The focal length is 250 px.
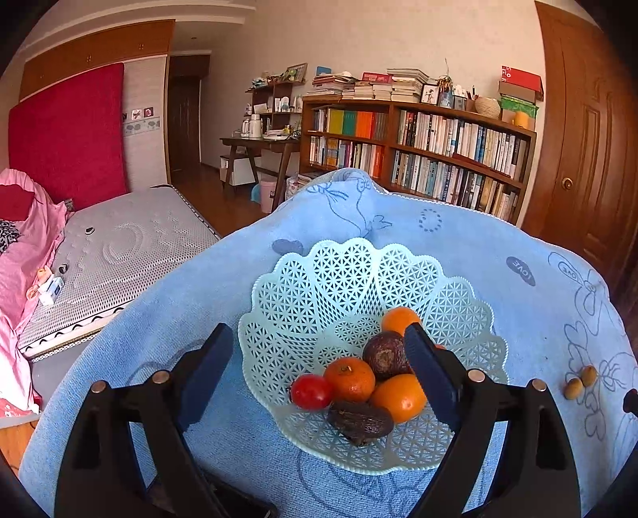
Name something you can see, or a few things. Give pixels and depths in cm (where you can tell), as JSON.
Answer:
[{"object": "bed", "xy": [120, 247], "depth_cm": 94.6}, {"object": "bookshelf", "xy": [419, 152], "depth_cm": 117.8}, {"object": "small red fruit", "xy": [311, 391], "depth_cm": 13.8}, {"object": "wooden door", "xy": [582, 140]}, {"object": "pale green lattice basket", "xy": [351, 279], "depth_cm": 25.2}]

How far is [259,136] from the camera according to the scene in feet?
7.041

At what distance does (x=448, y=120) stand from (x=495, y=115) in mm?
281

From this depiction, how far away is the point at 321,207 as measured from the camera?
0.316 metres

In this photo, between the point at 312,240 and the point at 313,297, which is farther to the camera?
the point at 312,240

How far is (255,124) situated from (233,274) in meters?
2.409

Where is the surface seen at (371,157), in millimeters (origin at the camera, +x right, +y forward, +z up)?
(361, 1471, 675)

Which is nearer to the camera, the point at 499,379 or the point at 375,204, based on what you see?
the point at 499,379

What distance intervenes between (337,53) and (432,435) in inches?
89.91

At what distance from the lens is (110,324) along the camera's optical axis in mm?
130

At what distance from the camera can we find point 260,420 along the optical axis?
0.141m

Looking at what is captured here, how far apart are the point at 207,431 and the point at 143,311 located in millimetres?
100

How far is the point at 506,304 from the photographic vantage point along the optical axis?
10.13 inches

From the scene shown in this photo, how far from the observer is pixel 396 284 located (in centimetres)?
25.1

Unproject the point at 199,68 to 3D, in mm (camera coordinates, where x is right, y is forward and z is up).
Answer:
(-2334, 3343, 3850)

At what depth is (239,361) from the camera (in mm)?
156

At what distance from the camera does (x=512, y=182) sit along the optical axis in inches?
32.56

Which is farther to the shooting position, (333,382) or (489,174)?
(489,174)
